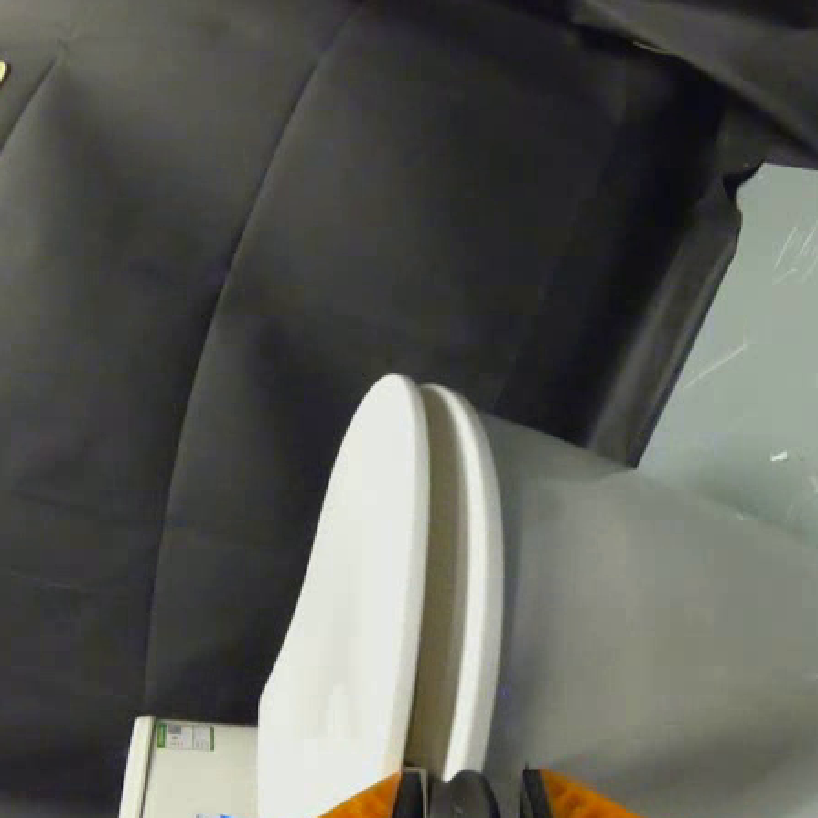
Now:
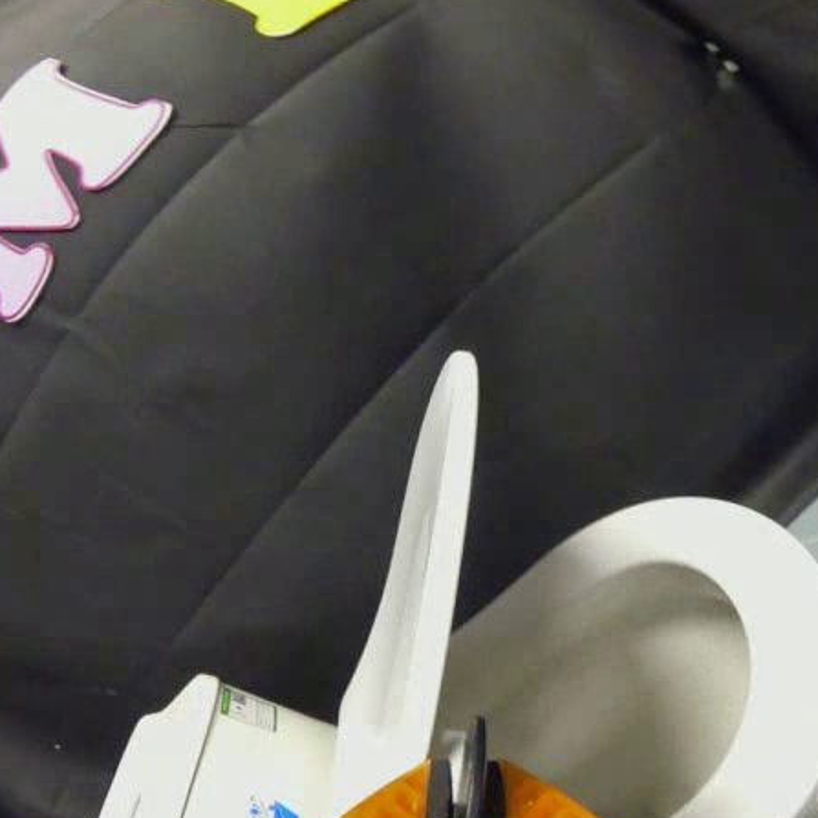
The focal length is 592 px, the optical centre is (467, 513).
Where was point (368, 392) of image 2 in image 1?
[181, 407]
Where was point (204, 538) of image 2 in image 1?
[121, 593]
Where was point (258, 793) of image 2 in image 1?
[204, 811]
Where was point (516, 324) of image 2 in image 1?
[285, 288]
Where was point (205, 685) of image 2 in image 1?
[142, 726]
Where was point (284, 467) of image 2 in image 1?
[148, 504]
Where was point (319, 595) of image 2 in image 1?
[245, 605]
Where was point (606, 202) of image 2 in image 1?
[309, 135]
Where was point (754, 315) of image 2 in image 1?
[529, 172]
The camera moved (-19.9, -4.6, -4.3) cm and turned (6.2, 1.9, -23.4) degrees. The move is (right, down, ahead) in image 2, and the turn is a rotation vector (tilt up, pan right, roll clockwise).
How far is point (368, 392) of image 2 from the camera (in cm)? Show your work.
Same point in image 1: (181, 407)
Lens distortion: too large to triangulate
Depth by eye ≈ 77.5 cm
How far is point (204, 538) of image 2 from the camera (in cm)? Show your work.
Same point in image 1: (121, 593)
Lens distortion: too large to triangulate
Depth by eye ≈ 80.0 cm
